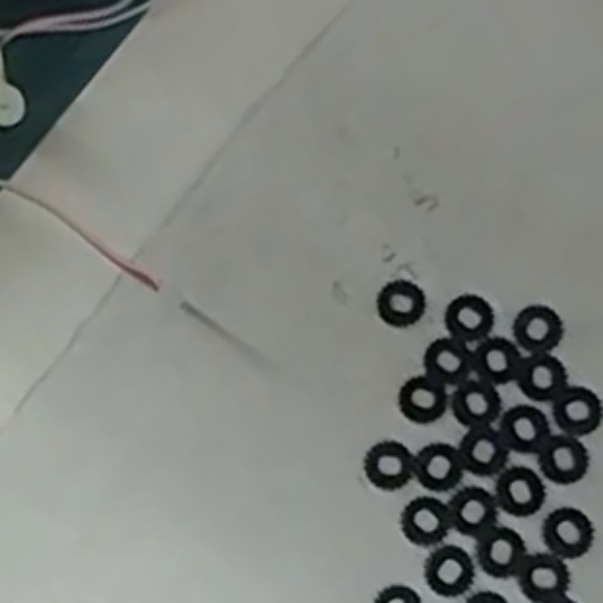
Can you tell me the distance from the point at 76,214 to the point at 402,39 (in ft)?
0.284

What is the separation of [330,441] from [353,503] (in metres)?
0.014

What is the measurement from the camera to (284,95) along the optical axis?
279 mm

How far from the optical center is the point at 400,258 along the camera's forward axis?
268 millimetres

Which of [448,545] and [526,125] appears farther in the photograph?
[526,125]

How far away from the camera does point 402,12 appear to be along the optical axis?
287mm

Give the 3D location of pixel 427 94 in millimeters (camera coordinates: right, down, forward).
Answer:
(29, -48, 281)

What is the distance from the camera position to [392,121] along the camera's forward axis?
278 millimetres

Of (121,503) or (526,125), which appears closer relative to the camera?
(121,503)

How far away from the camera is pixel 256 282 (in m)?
0.267

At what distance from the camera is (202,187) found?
272 mm

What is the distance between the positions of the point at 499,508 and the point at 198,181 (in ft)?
0.324

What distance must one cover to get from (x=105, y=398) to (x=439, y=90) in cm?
10.5

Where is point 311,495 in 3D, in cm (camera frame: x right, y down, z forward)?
(0.2, 4.1, 25.2)

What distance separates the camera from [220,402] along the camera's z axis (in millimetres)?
259

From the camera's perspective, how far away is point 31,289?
0.871 ft

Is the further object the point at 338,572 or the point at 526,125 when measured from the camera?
the point at 526,125

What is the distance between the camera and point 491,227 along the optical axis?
0.885 feet

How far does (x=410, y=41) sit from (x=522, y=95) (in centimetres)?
2.9

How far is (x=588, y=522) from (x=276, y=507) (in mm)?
66

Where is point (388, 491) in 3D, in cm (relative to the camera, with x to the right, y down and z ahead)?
(1.9, 4.0, 25.2)
